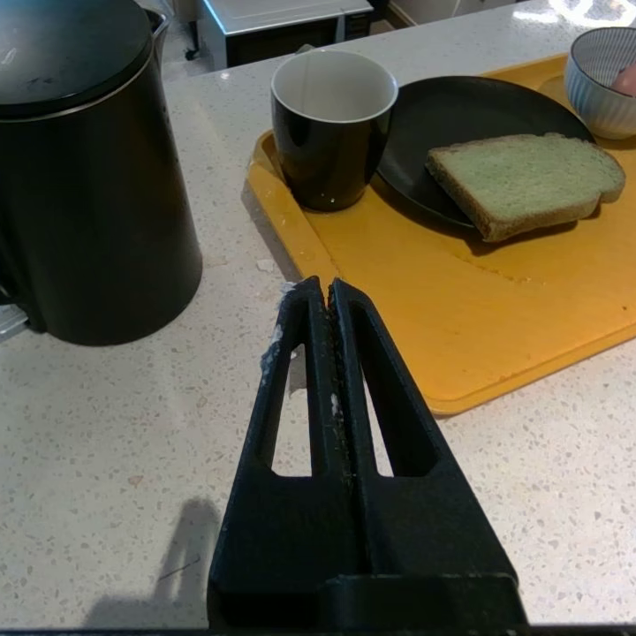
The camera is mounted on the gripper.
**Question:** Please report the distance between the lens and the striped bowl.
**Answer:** ~0.490 meters

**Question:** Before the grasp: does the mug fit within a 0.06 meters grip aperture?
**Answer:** no

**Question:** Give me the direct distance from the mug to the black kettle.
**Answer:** ~0.187 meters

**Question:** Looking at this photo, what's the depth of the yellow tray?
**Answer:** ~0.422 meters

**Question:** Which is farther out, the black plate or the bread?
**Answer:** the black plate

